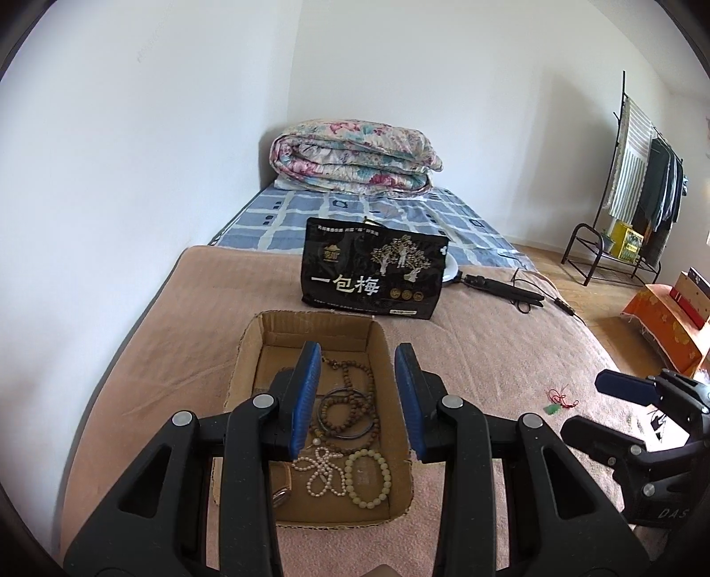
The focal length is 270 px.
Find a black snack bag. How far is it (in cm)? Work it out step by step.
Location: (360, 267)
Opposite edges: (302, 260), (442, 277)
Size in pixels = sqrt((442 - 302)^2 + (277 - 260)^2) = 141 px
Real size: about 23.4 cm
Distance = focal length * real size / size in pixels = 270 * 23.4 / 141 = 44.8 cm
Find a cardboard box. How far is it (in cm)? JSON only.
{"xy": [272, 341], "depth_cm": 37.2}
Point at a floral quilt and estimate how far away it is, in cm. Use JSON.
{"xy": [360, 157], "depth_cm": 108.2}
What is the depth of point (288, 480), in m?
0.203
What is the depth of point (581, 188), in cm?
159.0
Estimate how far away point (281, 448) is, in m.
0.063
